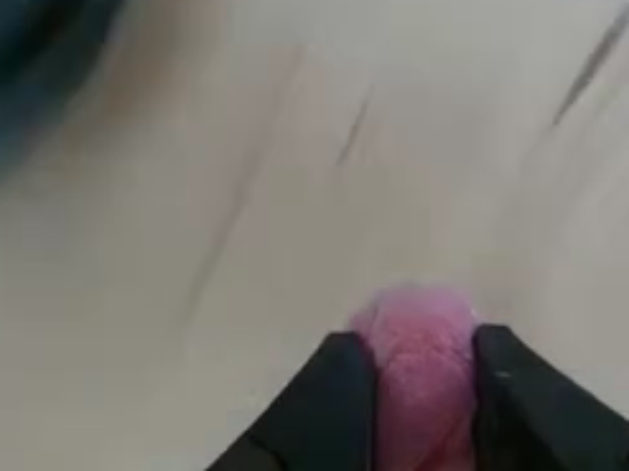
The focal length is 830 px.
the surface at x=199, y=378 z-depth	17 cm
depth reading for the surface at x=255, y=372	17 cm
depth reading for the surface at x=90, y=141	16 cm
3D dist the surface at x=337, y=372 to the surface at x=536, y=82	10 cm
